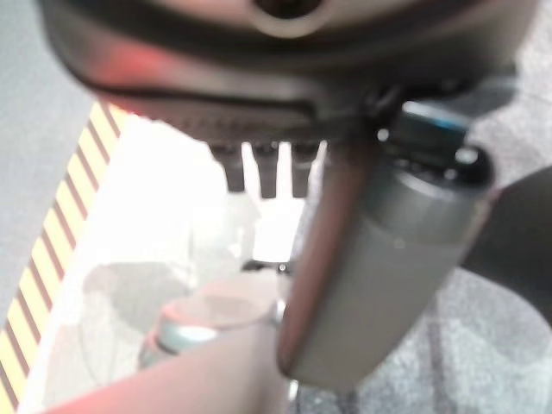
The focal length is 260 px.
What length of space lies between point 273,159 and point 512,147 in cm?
65.0

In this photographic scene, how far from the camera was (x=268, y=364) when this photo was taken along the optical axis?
12.5 centimetres

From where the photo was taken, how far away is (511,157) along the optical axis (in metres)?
0.552

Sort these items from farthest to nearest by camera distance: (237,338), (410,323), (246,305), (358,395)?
1. (358,395)
2. (246,305)
3. (237,338)
4. (410,323)

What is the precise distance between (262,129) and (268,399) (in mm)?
103

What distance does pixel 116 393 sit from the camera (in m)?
0.080

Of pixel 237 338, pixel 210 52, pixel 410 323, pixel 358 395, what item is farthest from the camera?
pixel 358 395

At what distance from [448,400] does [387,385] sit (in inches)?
4.68

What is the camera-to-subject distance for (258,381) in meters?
0.110

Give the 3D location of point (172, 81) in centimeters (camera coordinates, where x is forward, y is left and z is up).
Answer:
(4.8, 2.1, 2.5)

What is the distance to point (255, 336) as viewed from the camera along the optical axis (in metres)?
0.143

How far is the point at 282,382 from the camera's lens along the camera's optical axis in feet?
0.401

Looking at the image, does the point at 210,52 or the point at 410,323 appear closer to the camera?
the point at 210,52

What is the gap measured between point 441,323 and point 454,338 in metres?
0.036

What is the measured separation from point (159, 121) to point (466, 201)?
69 millimetres

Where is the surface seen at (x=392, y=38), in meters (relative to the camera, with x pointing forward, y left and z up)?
(0.040, -0.016, 0.027)

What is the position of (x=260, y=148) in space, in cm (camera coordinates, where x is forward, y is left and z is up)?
(13.0, 1.4, 3.4)

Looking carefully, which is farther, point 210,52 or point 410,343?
point 410,343

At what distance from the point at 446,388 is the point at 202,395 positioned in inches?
21.73

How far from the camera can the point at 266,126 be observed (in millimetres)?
62

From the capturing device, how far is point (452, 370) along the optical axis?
471 millimetres

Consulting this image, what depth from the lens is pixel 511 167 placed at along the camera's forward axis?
0.549 metres
